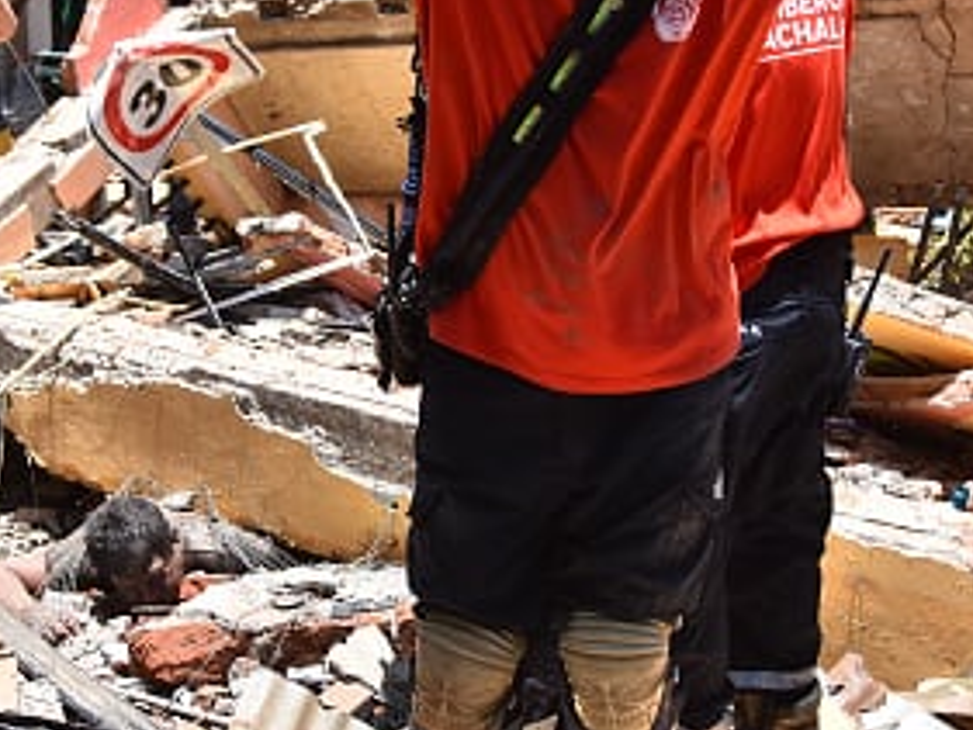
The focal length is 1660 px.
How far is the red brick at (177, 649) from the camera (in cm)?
433.6
